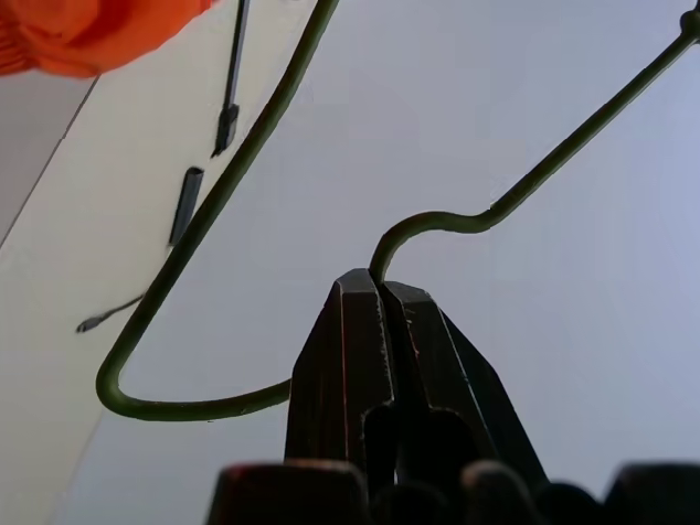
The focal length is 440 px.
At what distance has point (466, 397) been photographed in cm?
6.2

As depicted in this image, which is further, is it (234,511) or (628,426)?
(628,426)

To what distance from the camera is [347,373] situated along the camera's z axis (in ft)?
0.20

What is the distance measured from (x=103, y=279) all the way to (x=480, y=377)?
42.3cm

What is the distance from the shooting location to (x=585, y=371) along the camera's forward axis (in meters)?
0.58

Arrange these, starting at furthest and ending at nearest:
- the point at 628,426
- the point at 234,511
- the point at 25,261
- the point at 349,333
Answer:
the point at 628,426 → the point at 25,261 → the point at 349,333 → the point at 234,511

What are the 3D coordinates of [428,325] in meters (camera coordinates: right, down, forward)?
(0.013, 0.010, 0.072)

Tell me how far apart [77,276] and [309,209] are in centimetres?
31.8

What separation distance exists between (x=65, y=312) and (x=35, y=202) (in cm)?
13.0

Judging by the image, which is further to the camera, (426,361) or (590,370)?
(590,370)

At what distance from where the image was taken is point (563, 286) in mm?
588

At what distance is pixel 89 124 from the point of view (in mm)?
294

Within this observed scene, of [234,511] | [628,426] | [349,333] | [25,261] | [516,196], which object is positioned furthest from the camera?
[628,426]

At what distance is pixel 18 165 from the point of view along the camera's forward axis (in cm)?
24.8

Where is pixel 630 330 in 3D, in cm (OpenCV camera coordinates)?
(38.3, 9.3, 59.6)

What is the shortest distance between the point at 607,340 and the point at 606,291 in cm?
6.5

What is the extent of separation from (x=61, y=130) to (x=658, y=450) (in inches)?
29.49

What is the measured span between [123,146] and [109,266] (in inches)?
4.85

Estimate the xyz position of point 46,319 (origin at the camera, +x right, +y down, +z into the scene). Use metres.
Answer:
(-0.244, 0.046, 0.346)

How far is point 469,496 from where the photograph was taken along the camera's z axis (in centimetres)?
5.1

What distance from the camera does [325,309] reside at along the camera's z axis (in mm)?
81

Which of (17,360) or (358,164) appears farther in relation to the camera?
(358,164)

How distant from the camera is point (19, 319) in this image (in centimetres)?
31.2
